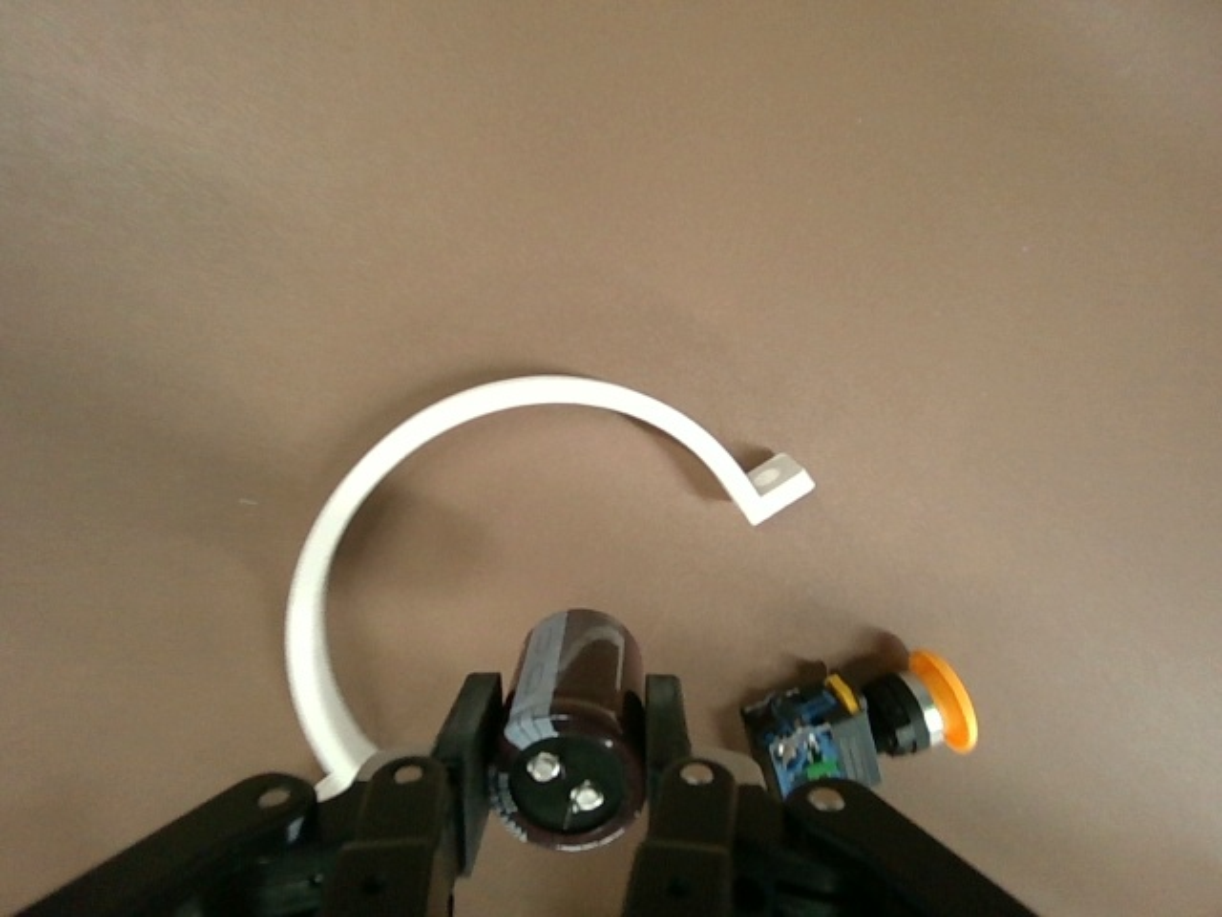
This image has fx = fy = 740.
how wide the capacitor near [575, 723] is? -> approx. 2.6 cm
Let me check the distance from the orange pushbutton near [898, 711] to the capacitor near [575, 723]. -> approx. 17.4 cm
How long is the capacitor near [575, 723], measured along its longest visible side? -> approx. 5.1 cm
